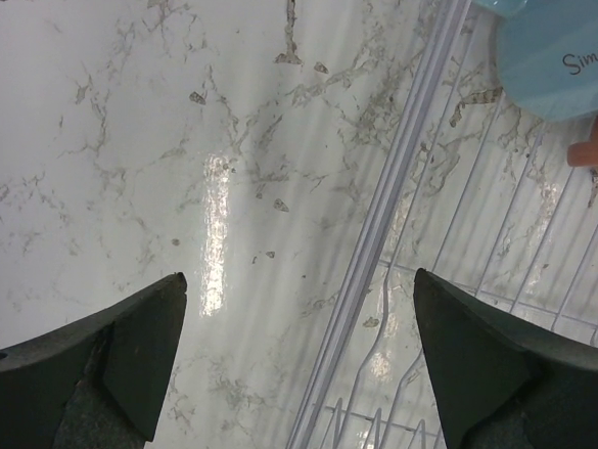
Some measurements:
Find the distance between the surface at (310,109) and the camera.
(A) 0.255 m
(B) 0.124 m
A
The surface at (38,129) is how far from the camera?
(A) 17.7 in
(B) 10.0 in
B
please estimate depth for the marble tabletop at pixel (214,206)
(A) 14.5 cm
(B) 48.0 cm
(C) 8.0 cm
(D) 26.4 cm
D
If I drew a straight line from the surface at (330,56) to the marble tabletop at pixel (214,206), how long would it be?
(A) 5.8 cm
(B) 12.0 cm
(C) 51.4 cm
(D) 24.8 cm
B
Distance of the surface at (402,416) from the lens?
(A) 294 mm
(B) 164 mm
A
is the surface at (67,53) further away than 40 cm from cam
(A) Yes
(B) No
B
